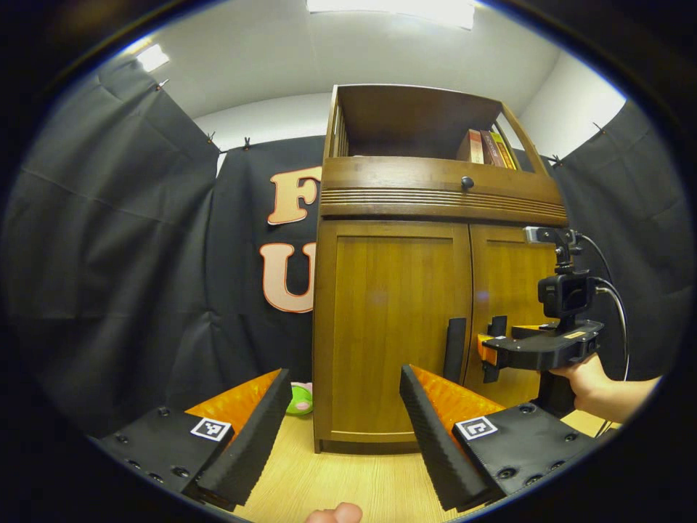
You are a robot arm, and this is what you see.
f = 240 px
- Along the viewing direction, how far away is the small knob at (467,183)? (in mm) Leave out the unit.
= 386
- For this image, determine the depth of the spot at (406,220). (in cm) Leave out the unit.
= 41.8
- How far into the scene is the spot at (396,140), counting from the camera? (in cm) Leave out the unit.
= 83.2
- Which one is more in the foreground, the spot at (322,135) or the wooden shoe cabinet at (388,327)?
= wooden shoe cabinet at (388,327)
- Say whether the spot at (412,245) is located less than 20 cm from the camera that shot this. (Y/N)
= N
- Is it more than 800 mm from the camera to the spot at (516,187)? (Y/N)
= N
